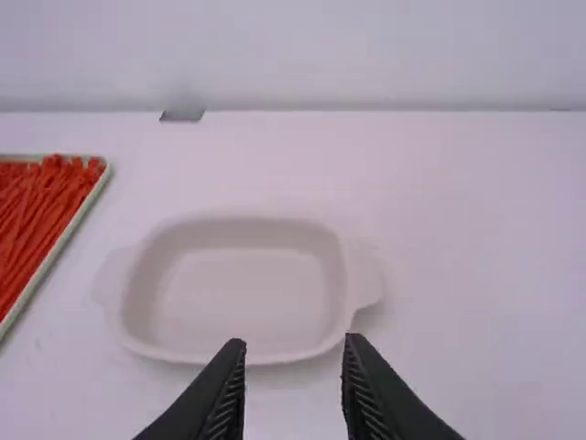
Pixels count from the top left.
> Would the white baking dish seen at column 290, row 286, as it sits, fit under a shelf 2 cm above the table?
No
